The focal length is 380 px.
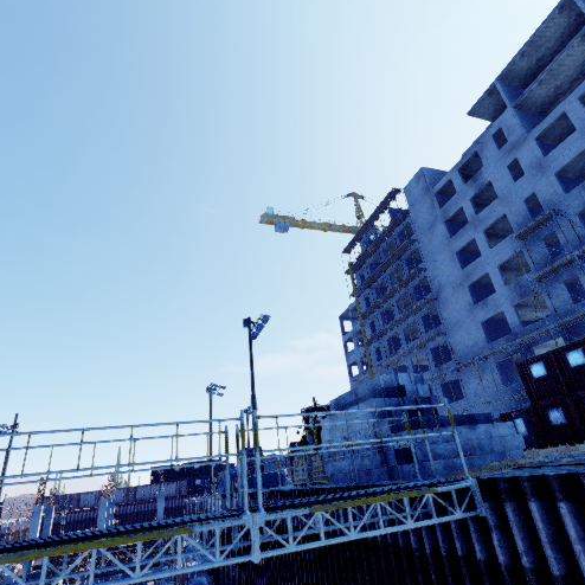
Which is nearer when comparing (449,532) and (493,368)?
(449,532)

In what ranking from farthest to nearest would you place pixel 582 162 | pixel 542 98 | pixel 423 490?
pixel 542 98, pixel 582 162, pixel 423 490

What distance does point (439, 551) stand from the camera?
7818 mm

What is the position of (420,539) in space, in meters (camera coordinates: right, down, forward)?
(2.79, 5.32, 8.33)

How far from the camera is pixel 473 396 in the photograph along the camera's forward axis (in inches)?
1464

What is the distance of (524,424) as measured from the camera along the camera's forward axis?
915 inches

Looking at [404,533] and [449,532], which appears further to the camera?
[404,533]

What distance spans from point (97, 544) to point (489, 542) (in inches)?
245

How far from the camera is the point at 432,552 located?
25.8ft

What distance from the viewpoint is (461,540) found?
23.5ft

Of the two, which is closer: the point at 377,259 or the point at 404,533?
the point at 404,533

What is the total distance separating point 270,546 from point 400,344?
126ft

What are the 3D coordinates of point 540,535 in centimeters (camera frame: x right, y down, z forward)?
(367, 358, 566)

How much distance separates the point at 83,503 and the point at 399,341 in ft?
177

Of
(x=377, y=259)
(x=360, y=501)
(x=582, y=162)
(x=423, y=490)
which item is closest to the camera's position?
(x=360, y=501)

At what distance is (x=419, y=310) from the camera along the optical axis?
44.9m

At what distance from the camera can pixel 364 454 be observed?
11.8m

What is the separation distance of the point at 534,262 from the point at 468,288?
7.57 meters

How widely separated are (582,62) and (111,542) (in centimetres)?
4306

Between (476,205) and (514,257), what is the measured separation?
832 centimetres

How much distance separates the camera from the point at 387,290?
5192 centimetres

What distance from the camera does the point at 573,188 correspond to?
30.7m

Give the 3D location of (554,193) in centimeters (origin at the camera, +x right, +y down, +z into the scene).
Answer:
(2117, -801, 2984)
